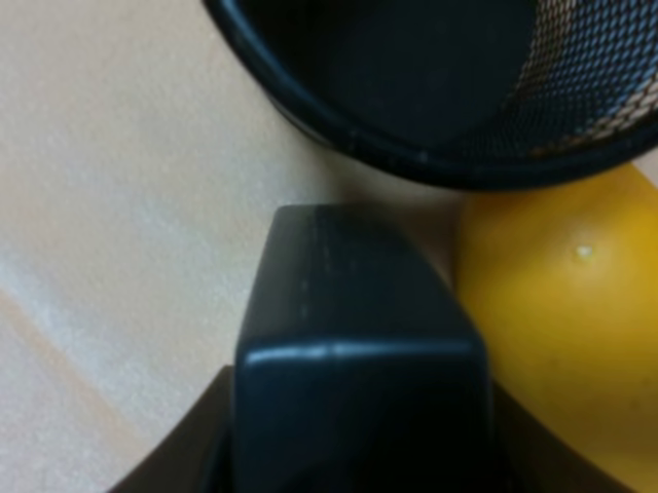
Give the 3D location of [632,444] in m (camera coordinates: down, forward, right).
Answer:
(0.041, 0.131, 0.062)

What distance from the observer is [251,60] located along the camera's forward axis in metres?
0.083

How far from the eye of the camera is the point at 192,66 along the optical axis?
0.173 m

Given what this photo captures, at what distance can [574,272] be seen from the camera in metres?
0.127

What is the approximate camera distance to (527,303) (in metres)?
0.132

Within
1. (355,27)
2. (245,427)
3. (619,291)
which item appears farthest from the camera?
(355,27)

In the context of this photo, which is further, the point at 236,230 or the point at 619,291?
the point at 236,230

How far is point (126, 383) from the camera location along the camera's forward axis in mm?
186

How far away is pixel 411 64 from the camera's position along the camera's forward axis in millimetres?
172

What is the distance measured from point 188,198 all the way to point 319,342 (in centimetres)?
10.7

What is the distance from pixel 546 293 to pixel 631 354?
20 millimetres

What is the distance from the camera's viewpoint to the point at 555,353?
130 millimetres

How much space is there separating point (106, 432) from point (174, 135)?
91mm

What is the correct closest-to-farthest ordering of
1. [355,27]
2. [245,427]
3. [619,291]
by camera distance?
1. [245,427]
2. [619,291]
3. [355,27]

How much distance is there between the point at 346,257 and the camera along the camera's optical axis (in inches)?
4.62

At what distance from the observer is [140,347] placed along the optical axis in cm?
18.5

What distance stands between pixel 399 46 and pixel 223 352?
101 millimetres

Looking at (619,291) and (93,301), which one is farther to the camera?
(93,301)

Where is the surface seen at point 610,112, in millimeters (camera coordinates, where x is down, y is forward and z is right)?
(-21, 100, 44)

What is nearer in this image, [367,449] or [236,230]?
[367,449]

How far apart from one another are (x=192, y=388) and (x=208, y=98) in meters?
0.085

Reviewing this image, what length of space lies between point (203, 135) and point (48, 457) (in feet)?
0.350

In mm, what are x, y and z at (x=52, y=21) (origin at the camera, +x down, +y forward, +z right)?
(-61, 170, -75)
